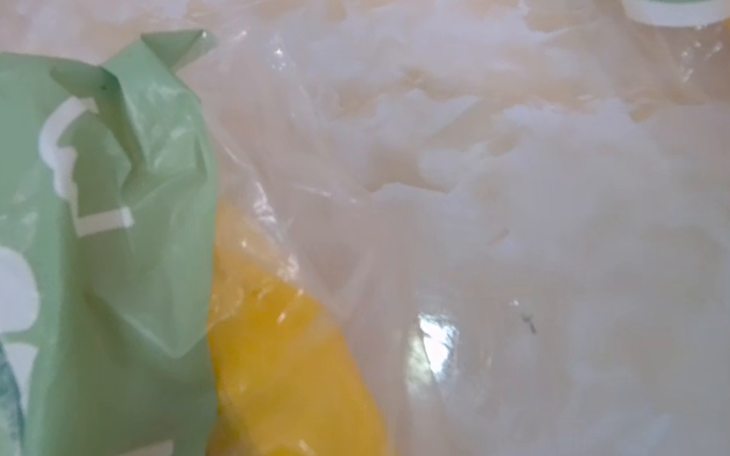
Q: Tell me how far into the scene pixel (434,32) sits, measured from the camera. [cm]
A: 18.7 cm
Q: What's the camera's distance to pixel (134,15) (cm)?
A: 18.7 cm
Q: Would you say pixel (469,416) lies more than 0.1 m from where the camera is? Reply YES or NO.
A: YES
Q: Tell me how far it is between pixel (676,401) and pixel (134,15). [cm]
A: 18.9 cm
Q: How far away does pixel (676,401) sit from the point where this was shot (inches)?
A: 6.7 in
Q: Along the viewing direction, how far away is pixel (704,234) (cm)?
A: 17.7 cm
